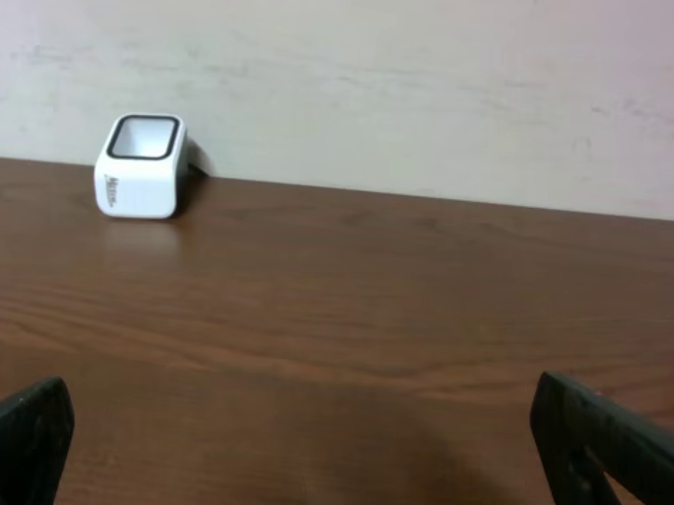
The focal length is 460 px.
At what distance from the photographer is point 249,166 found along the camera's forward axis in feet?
1.964

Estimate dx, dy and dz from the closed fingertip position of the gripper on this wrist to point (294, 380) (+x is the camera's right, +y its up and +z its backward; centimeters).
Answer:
(-2.1, -5.5, -22.2)

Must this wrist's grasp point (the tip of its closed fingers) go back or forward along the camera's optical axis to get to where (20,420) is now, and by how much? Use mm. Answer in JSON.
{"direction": "back", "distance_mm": 21}

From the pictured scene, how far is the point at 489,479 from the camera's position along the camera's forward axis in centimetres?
26.8

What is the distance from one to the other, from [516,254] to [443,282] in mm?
108

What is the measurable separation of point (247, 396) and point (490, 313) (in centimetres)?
22.2

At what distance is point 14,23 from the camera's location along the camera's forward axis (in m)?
0.519

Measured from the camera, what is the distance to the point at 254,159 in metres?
0.593

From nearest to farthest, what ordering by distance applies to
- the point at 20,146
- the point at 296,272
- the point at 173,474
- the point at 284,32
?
1. the point at 173,474
2. the point at 296,272
3. the point at 284,32
4. the point at 20,146

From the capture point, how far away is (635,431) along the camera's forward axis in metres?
0.073

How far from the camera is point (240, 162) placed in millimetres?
596

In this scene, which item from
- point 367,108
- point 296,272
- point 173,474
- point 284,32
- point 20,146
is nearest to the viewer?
point 173,474

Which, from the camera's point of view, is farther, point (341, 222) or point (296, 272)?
point (341, 222)

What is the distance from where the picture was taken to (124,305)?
36.4 cm

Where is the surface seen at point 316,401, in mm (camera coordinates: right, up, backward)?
(-14, -99, -303)

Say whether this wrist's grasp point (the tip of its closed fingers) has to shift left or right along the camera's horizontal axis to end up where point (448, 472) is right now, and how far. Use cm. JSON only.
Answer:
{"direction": "right", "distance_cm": 7.3}

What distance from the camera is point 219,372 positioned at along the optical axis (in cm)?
31.5

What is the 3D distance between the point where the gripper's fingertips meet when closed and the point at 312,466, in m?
0.189

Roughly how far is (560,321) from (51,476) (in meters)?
0.403

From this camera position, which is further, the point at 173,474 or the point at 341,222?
the point at 341,222

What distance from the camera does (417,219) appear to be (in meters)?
0.548

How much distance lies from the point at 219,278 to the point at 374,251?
161mm

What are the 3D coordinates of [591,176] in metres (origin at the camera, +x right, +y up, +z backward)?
(0.309, 0.093, -0.581)

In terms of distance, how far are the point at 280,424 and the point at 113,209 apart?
32.6cm

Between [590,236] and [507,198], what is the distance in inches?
4.10

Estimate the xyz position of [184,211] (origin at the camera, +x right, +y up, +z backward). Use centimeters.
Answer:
(-17.7, 4.8, -51.5)

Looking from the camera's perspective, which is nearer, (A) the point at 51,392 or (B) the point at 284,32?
(A) the point at 51,392
